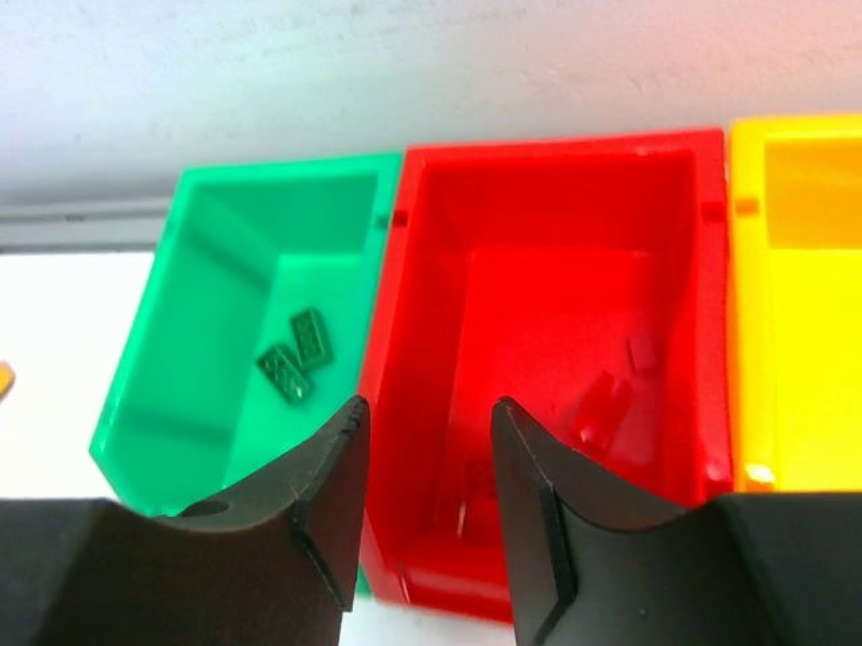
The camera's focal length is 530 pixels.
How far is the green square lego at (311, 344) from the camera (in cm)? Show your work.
Physical size ≈ 3.3 cm
Edge pixels: (304, 310), (317, 367)
Size in pixels = sqrt((317 - 304)^2 + (367 - 310)^2) = 58 px
Depth = focal length * physical size / size in pixels = 530 * 3.3 / 58 = 30.2 cm
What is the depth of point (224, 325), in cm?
27.9
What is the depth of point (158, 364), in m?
0.24
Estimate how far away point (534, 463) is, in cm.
9.4
